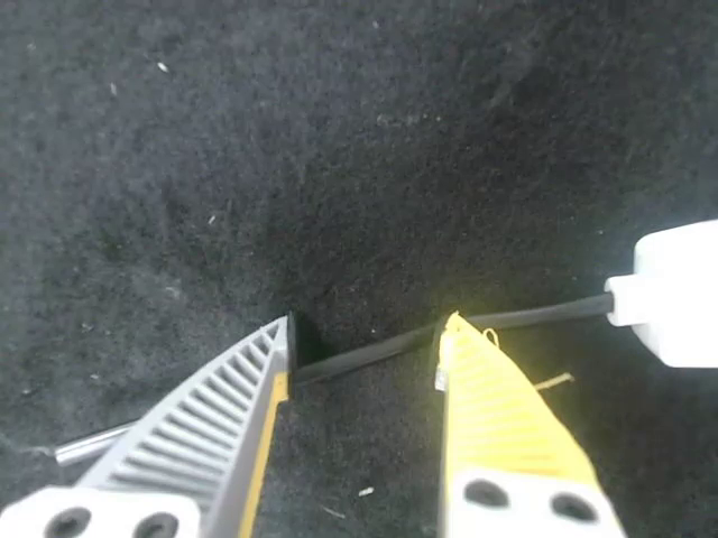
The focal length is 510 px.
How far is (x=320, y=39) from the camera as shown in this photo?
13.2cm

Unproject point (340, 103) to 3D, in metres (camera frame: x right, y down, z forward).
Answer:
(-0.001, -0.041, 0.134)

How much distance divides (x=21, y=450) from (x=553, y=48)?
18.7 cm

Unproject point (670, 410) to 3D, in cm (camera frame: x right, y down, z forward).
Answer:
(9.5, 4.4, 14.9)

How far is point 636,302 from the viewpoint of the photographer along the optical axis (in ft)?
0.424

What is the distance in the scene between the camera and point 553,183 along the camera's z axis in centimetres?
13.7

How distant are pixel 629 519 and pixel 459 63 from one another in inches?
5.67

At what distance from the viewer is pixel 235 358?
112mm

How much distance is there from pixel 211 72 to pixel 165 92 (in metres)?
0.013

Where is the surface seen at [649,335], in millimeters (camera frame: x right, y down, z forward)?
(78, 19, 132)

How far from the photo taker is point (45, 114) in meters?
0.134

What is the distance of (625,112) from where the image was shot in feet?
0.440

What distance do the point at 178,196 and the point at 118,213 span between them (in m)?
0.017

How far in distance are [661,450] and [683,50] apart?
112 mm

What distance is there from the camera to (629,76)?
0.435 feet

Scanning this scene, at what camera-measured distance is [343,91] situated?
0.134 meters

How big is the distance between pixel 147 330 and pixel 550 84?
128mm

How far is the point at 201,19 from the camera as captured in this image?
131 millimetres
